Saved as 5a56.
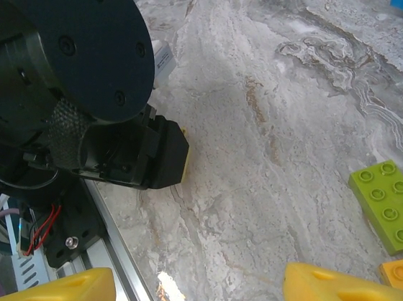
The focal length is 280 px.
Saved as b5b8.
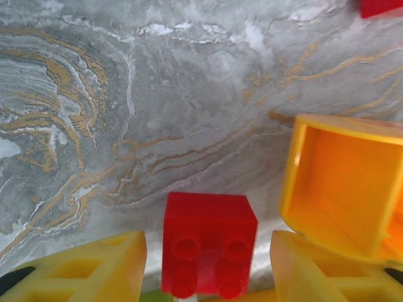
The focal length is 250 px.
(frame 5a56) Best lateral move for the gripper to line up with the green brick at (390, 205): right.
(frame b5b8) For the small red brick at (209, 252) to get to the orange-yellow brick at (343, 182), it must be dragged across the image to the right.
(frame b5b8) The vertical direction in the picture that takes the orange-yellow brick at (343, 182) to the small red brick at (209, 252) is down.
